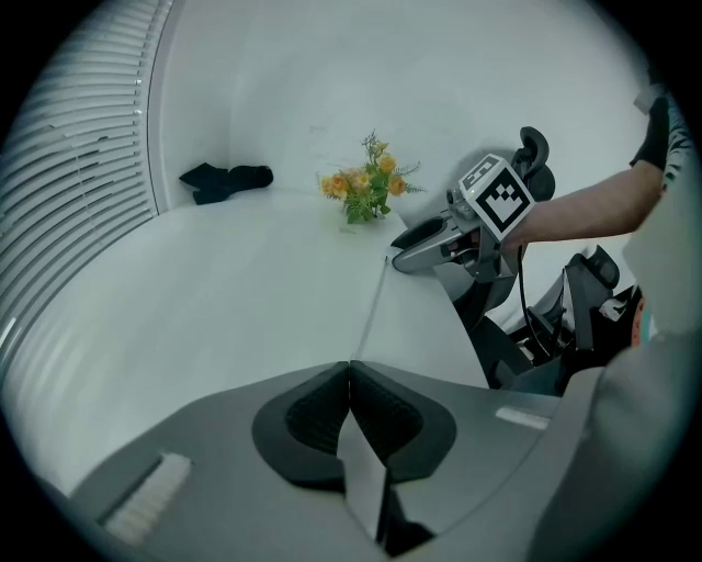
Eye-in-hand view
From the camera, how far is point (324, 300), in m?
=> Point (324, 300) appears at a camera distance of 0.168 m.
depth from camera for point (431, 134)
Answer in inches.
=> The camera sees point (431, 134) at a depth of 14.6 in.
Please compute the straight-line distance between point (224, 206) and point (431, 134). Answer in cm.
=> The straight-line distance between point (224, 206) and point (431, 134) is 60.3 cm.
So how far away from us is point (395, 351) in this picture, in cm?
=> Seen from the camera, point (395, 351) lies at a depth of 13.6 cm.
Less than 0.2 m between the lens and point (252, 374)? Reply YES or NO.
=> YES.
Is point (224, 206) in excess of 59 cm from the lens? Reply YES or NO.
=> NO.
